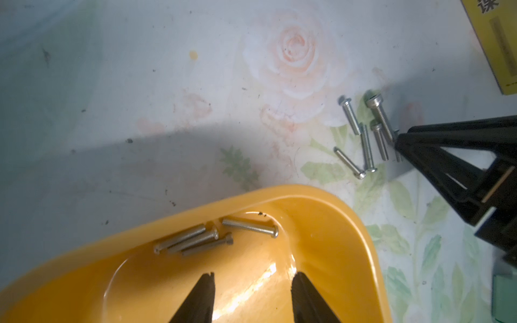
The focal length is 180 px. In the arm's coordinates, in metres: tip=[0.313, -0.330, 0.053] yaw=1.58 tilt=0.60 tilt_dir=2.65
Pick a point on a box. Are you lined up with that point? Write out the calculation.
Box: at (335, 212)
Where the gripper would land if lowered vertically: (236, 249)
Error right in the image ≈ 0.039 m
Error up in the image ≈ 0.031 m
Image right, in the arm's axes = (cos(yaw), sin(yaw)) = (cos(1.58), sin(1.58)) = (-0.009, 1.000)
Image up, in the arm's axes = (-sin(yaw), cos(yaw)) = (-1.000, -0.009)
Move = error right * image right + error up * image up = 0.039 * (-0.009, 1.000) + 0.031 * (-1.000, -0.009) = (-0.031, 0.039) m
New position = tip + move = (0.313, -0.330) + (-0.031, 0.039) = (0.282, -0.291) m
Distance to move = sqrt((-0.031)^2 + 0.039^2) = 0.050 m
Lined up (within 0.02 m)? 0.050 >= 0.02, so no
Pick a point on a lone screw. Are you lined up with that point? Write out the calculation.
Lone screw: at (250, 228)
Where the gripper would land if lowered vertically: (236, 249)
Error right in the image ≈ 0.010 m
Error up in the image ≈ 0.014 m
Image right, in the arm's axes = (cos(yaw), sin(yaw)) = (cos(1.58), sin(1.58)) = (-0.009, 1.000)
Image up, in the arm's axes = (-sin(yaw), cos(yaw)) = (-1.000, -0.009)
Move = error right * image right + error up * image up = 0.010 * (-0.009, 1.000) + 0.014 * (-1.000, -0.009) = (-0.014, 0.010) m
New position = tip + move = (0.313, -0.330) + (-0.014, 0.010) = (0.299, -0.320) m
Distance to move = sqrt((-0.014)^2 + 0.010^2) = 0.017 m
Lined up (within 0.02 m)? 0.017 < 0.02, so yes
